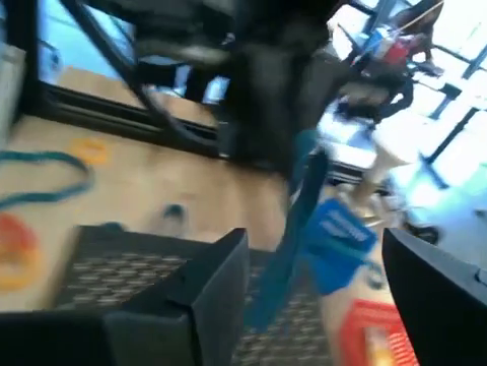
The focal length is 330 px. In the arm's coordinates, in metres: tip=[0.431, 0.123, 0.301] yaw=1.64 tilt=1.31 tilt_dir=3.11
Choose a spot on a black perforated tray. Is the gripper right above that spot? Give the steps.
Black perforated tray: pixel (112, 275)
Spot straight below the gripper: below the image
Offset right in the image ≈ -0.094 m
Offset up in the image ≈ 0.081 m
Image right, in the arm's axes = (cos(yaw), sin(yaw)) = (cos(1.64), sin(1.64)) = (-0.069, 0.998)
Image up, in the arm's axes = (-sin(yaw), cos(yaw)) = (-0.998, -0.069)
Move = offset right · image right + offset up · image up = -0.094 · (-0.069, 0.998) + 0.081 · (-0.998, -0.069) = (-0.074, -0.099) m
Target = tip + move = (0.431, 0.123) + (-0.074, -0.099) = (0.357, 0.024) m
Distance to move = √((-0.074)² + (-0.099)²) = 0.124 m
Lined up (within 0.02 m)? 0.124 ≥ 0.02, so no
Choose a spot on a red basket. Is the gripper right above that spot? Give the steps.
Red basket: pixel (371, 330)
Spot straight below the gripper: below the image
Offset right in the image ≈ 0.228 m
Offset up in the image ≈ 0.175 m
Image right, in the arm's axes = (cos(yaw), sin(yaw)) = (cos(1.64), sin(1.64)) = (-0.069, 0.998)
Image up, in the arm's axes = (-sin(yaw), cos(yaw)) = (-0.998, -0.069)
Move = offset right · image right + offset up · image up = 0.228 · (-0.069, 0.998) + 0.175 · (-0.998, -0.069) = (-0.190, 0.215) m
Target = tip + move = (0.431, 0.123) + (-0.190, 0.215) = (0.241, 0.338) m
Distance to move = √((-0.190)² + 0.215²) = 0.287 m
Lined up (within 0.02 m)? 0.287 ≥ 0.02, so no
